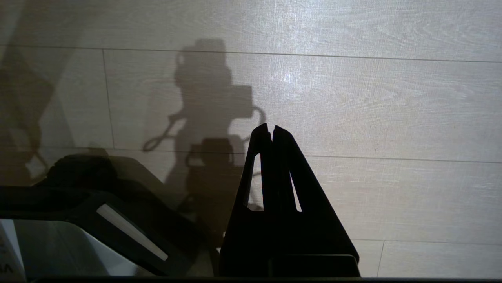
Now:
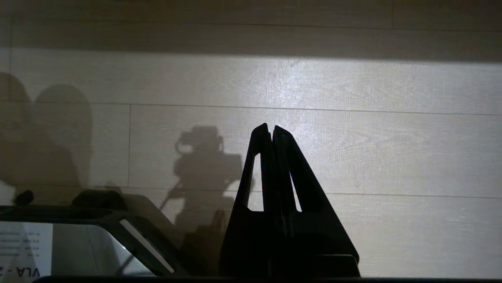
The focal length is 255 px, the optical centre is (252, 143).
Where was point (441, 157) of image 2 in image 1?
[482, 117]
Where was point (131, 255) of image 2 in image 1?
[112, 250]
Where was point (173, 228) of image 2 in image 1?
[169, 192]
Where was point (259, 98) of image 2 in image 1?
[265, 41]
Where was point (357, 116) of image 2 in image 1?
[388, 65]
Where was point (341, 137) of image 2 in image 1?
[364, 92]
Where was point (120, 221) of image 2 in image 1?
[98, 210]
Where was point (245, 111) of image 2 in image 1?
[247, 58]
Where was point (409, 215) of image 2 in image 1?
[430, 181]
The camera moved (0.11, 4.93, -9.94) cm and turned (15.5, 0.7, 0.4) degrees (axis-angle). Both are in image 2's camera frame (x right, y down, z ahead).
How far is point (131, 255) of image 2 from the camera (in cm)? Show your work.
Match in image 1: (112, 250)
Lens distortion: small
Corrected for the turn = (112, 250) rotated by (-15.5, -0.7, -0.4) degrees = (84, 347)
Shift in y = 347 - 255 = 92 px
Pixels from centre = 347 - 143 = 204 px
Depth = (focal length * move down - pixels from centre * move ahead) / shift = (255 * 4.93 - 204 * (-9.94)) / 92 = (1257.15 - (-2027.76)) / 92 = 3284.91 / 92 = 35.7 cm
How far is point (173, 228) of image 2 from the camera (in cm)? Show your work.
Match in image 1: (169, 192)
Lens distortion: small
Corrected for the turn = (169, 192) rotated by (-15.5, -0.7, -0.4) degrees = (158, 271)
Shift in y = 271 - 228 = 43 px
Pixels from centre = 271 - 143 = 128 px
Depth = (focal length * move down - pixels from centre * move ahead) / shift = (255 * 4.93 - 128 * (-9.94)) / 43 = (1257.15 - (-1272.32)) / 43 = 2529.47 / 43 = 58.8 cm
